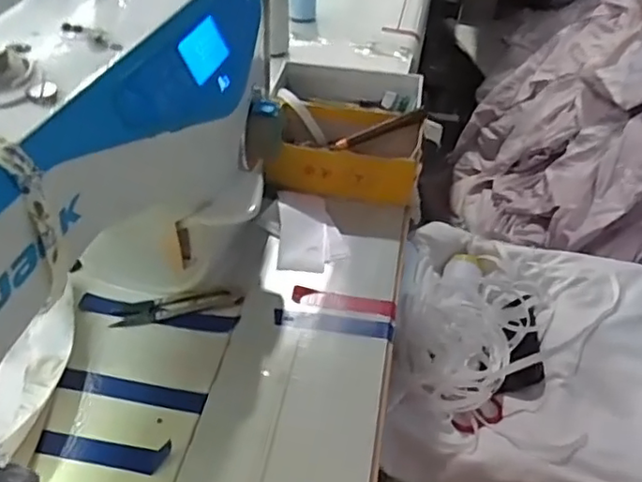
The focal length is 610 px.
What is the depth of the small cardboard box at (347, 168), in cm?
59.7
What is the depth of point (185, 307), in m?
0.48
